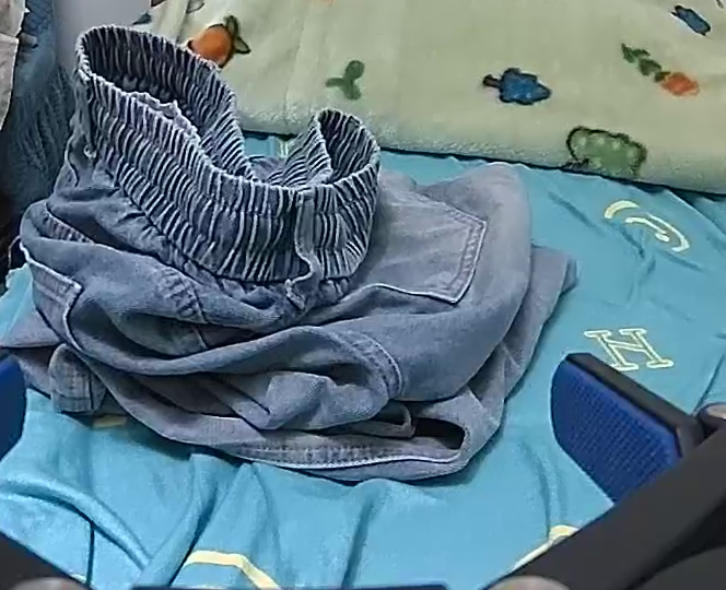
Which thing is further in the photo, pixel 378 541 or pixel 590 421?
pixel 378 541

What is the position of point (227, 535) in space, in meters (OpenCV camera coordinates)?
(-0.054, 0.102, 0.329)

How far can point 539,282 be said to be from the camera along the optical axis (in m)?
0.472

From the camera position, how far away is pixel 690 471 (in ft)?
0.284

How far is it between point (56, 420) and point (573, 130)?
19.69 inches

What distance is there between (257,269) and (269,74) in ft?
1.370

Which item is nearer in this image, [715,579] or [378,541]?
[715,579]

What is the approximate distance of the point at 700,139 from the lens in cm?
68.1

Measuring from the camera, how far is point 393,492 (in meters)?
0.358

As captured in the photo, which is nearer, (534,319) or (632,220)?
(534,319)

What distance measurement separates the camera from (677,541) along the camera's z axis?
0.074m

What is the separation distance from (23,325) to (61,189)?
79mm

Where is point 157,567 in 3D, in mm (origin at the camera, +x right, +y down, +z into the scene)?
(-78, 110, 304)

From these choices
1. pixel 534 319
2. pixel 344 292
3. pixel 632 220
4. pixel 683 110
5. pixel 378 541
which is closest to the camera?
pixel 378 541

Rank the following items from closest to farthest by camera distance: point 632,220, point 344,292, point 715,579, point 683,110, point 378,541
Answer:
point 715,579
point 378,541
point 344,292
point 632,220
point 683,110

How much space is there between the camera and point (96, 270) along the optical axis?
0.358 meters

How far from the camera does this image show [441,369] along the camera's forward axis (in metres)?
0.368

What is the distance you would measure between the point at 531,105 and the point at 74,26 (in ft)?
2.863

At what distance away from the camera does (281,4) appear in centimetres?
75.4

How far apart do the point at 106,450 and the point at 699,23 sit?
773 millimetres

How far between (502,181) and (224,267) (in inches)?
7.86

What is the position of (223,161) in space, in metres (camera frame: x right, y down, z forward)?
(-0.070, -0.067, 0.405)

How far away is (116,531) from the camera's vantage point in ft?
1.050
